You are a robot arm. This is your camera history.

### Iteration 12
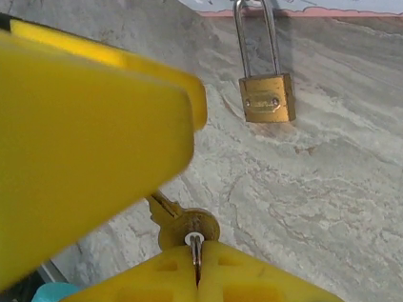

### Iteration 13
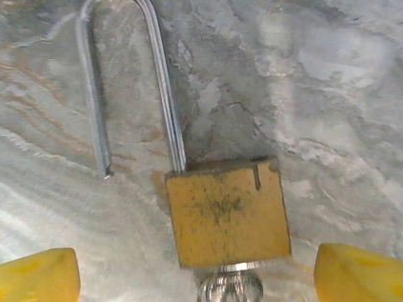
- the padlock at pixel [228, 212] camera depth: 9.6 centimetres
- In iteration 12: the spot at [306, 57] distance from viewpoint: 20.9 centimetres
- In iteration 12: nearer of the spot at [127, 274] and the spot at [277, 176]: The spot at [127, 274]
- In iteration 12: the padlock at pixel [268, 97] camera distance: 20.0 centimetres
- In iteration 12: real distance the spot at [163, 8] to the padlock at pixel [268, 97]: 15.4 centimetres
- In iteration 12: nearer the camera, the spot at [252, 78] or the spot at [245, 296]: The spot at [245, 296]
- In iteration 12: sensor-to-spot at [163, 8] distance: 30.5 centimetres
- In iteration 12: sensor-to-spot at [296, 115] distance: 20.5 centimetres
